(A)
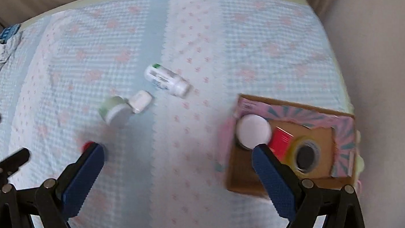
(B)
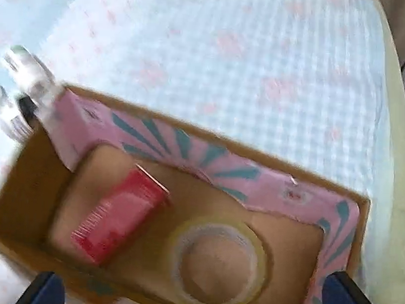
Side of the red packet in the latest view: left.
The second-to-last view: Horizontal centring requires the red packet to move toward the left.
